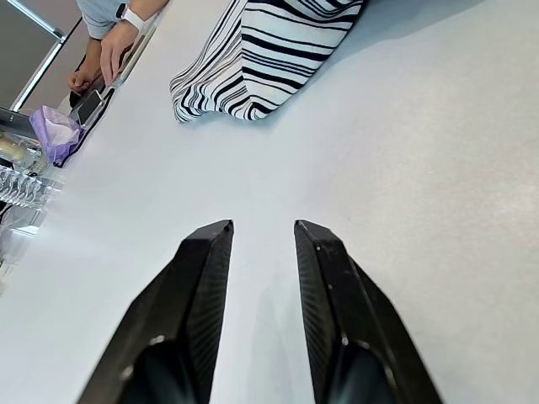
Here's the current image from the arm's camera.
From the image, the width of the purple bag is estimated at 11.5 cm.
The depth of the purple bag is 54.5 cm.
